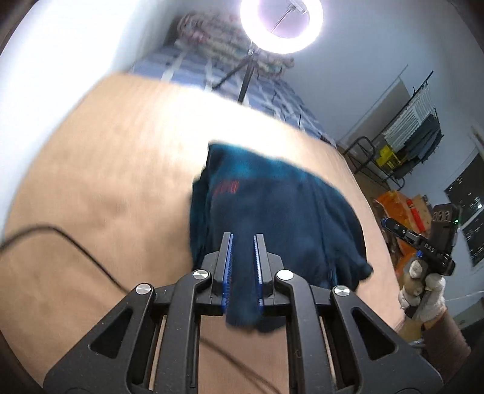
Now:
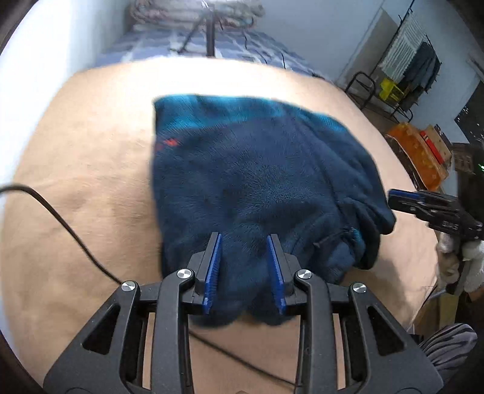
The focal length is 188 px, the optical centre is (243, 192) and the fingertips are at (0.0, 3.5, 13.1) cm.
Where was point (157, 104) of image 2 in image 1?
[216, 149]
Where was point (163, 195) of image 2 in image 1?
[203, 226]
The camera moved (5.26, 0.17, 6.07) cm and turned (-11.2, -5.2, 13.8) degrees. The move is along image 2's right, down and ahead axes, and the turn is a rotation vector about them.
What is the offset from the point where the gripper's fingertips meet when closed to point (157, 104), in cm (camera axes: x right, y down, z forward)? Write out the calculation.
Match in image 1: (216, 149)
Lens distortion: too large to triangulate
Depth by eye: about 16.5 cm
Right of the camera: about -8.9 cm
Down from the camera: about -9.1 cm
From the fingertips = (right, down, depth) - fingertips = (-8.9, -9.1, 16.5) - (0.0, 3.5, 13.1) = (-8.9, -12.6, 3.4) cm
Between the fingers? no
